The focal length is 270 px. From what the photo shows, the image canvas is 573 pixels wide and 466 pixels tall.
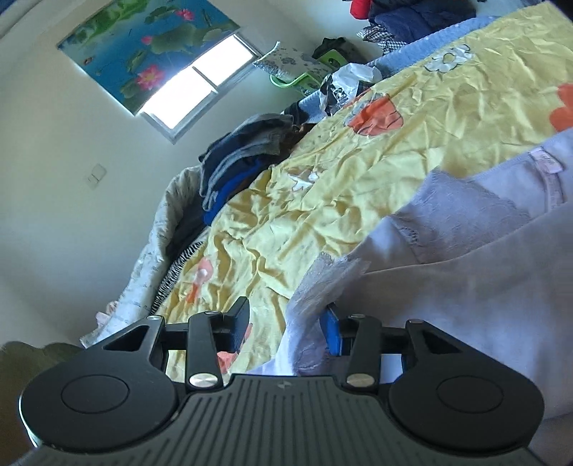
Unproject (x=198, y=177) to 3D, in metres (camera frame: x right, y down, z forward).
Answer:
(-0.339, -0.249, 1.016)

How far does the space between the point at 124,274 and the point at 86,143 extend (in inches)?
40.10

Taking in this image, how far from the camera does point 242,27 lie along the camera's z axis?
1.794 meters

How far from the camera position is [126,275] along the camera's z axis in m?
1.705

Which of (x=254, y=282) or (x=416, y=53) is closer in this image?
(x=254, y=282)

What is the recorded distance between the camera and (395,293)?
0.148 m

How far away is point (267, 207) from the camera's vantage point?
43.2 cm

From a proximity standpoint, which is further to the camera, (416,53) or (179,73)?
(179,73)

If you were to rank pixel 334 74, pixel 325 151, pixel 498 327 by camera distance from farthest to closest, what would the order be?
pixel 334 74 > pixel 325 151 > pixel 498 327

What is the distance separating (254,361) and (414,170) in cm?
22.8

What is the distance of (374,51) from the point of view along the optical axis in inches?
68.48

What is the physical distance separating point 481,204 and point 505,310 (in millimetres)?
77

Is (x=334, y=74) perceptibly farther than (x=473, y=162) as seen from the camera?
Yes

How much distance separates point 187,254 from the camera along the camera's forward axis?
0.771 meters

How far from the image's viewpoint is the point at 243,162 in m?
0.534

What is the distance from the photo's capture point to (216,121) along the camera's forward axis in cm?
185.1

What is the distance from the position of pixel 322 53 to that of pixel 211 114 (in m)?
1.110

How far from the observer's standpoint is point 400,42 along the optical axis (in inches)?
36.60

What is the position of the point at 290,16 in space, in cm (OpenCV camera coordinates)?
(7.9, -213.4, 189.0)

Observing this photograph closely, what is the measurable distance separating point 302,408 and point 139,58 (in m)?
2.327

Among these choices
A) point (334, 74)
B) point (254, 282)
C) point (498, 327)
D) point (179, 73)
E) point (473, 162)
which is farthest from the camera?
point (179, 73)

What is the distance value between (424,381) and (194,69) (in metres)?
2.291

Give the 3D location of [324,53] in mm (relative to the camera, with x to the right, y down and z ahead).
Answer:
(358, -1602, 1873)
